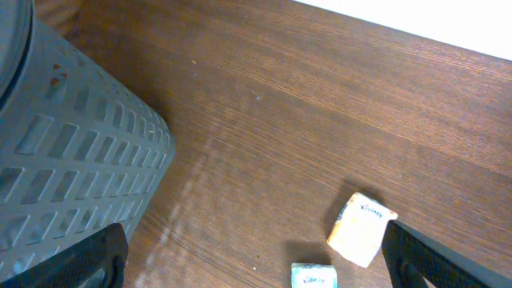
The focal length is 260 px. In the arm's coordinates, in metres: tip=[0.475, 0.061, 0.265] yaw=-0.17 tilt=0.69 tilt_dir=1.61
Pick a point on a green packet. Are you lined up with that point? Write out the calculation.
Green packet: pixel (312, 275)
Where the gripper would land if it went straight down: (288, 210)
Error right in the image ≈ 0.029 m
Error up in the image ≈ -0.076 m
Image right, in the arm's axes = (cos(yaw), sin(yaw)) = (cos(-0.17), sin(-0.17)) = (0.986, -0.169)
Image up, in the arm's axes = (-sin(yaw), cos(yaw)) = (0.169, 0.986)
Move = error right * image right + error up * image up = 0.029 * (0.986, -0.169) + (-0.076) * (0.169, 0.986) = (0.016, -0.080) m
Target = tip + move = (0.475, 0.061) + (0.016, -0.080) = (0.491, -0.019) m
Length of the move = sqrt(0.016^2 + (-0.080)^2) = 0.082 m
Lined up (within 0.02 m)? 0.082 >= 0.02, so no
